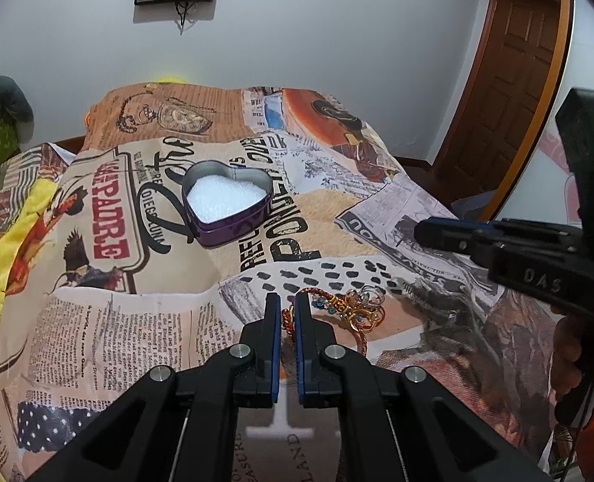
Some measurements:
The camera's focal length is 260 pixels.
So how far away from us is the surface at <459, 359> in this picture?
13.7 centimeters
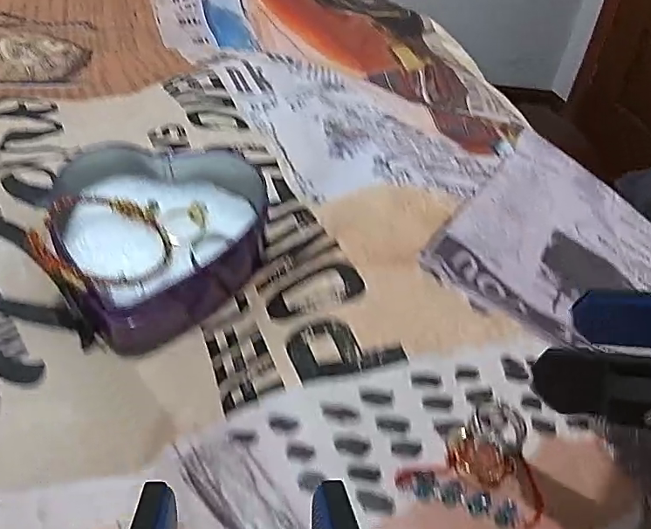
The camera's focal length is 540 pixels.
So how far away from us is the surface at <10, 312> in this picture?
21.5 centimeters
